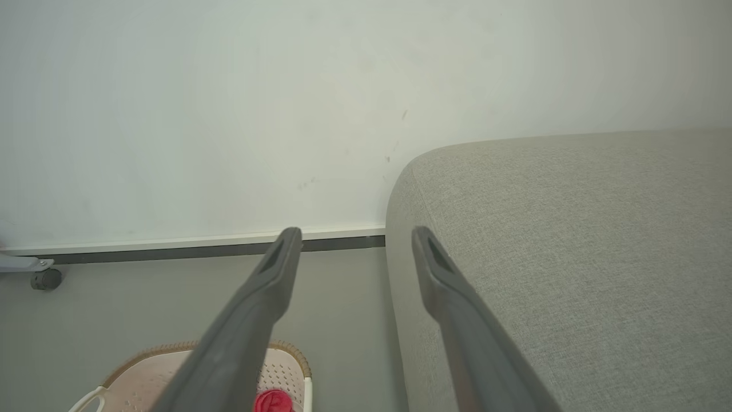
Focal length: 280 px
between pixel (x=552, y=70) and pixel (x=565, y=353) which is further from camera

Pixel (x=552, y=70)

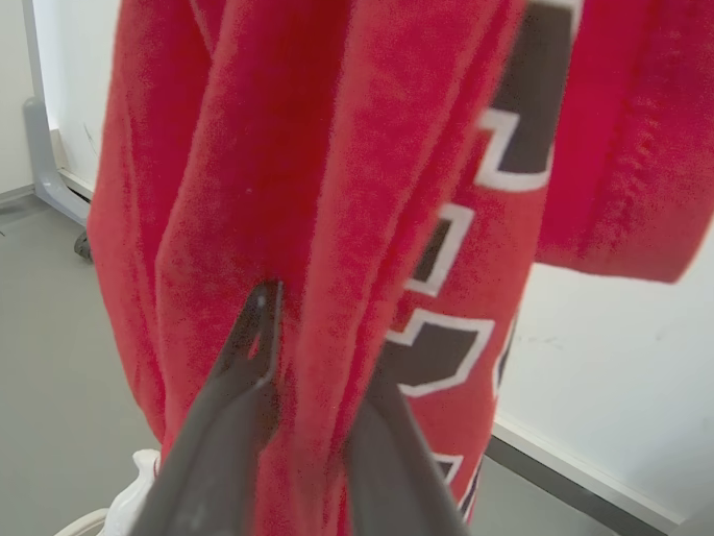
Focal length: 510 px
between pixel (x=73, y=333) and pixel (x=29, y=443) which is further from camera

Pixel (x=73, y=333)

